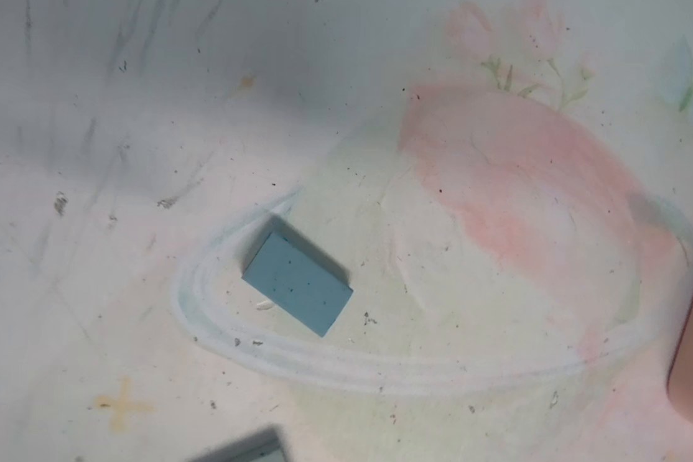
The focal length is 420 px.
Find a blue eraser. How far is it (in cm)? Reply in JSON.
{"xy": [286, 275], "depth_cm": 18.4}
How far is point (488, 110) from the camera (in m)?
0.20
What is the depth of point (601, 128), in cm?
21.3
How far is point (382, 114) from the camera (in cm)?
19.3
